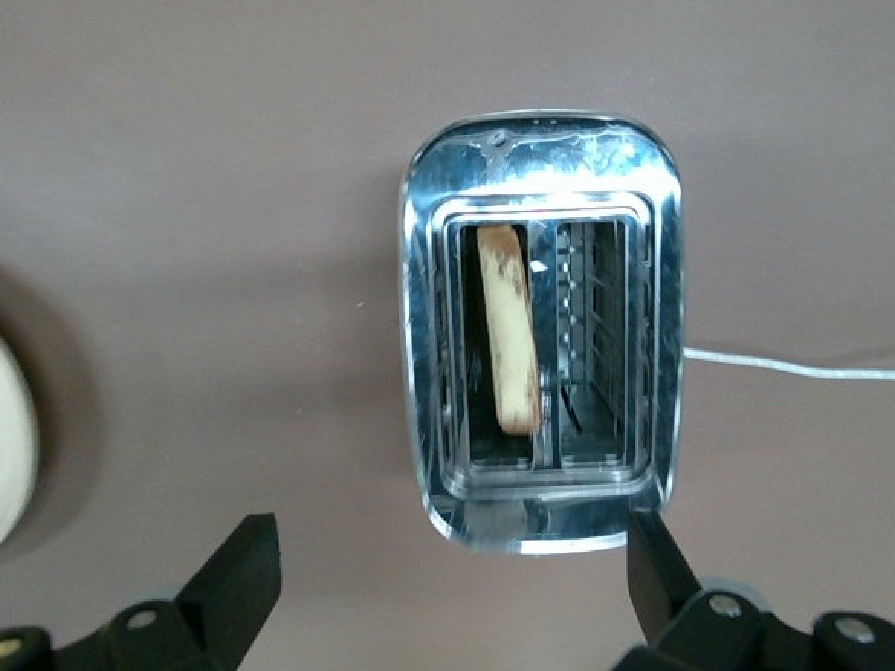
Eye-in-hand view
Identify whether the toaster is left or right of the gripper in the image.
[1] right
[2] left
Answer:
[1]
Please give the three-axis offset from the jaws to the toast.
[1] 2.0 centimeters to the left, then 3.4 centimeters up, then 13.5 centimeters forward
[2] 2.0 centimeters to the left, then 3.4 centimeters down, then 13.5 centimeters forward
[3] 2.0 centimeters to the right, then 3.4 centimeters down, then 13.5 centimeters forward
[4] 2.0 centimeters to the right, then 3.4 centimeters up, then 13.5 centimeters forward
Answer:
[4]
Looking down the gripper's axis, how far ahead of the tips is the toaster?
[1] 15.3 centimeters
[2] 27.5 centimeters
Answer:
[1]
